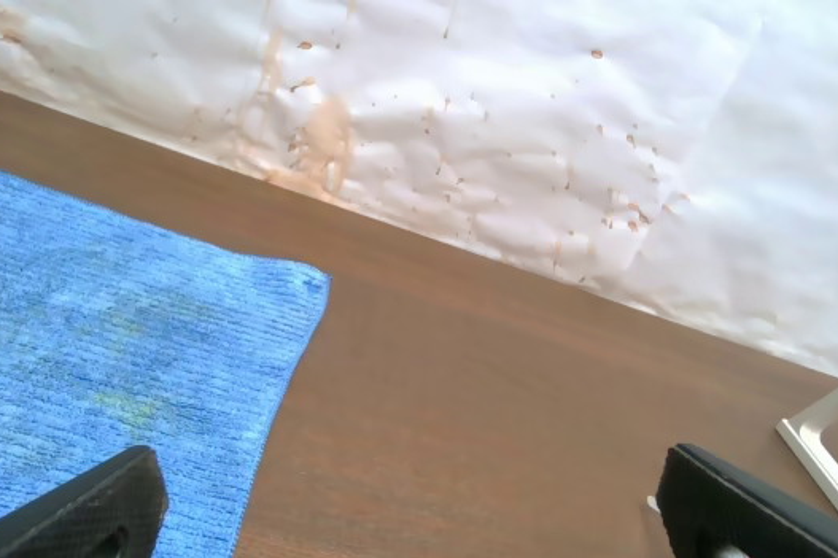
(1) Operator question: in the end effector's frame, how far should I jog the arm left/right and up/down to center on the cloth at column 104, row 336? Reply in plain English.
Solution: In gripper coordinates, pointing the fingers straight at the cloth at column 104, row 336 calls for a shift of 0.198 m left and 0.097 m down.
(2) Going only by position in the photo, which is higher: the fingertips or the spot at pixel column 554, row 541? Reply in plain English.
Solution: In the photo, the fingertips appear higher than the spot at pixel column 554, row 541.
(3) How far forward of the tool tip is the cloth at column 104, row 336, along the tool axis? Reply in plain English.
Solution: Along where the gripper points, the separation between its tips and the cloth at column 104, row 336 is 0.191 m.
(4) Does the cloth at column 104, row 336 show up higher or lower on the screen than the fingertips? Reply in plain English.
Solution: In the photo, the cloth at column 104, row 336 appears higher than the fingertips.
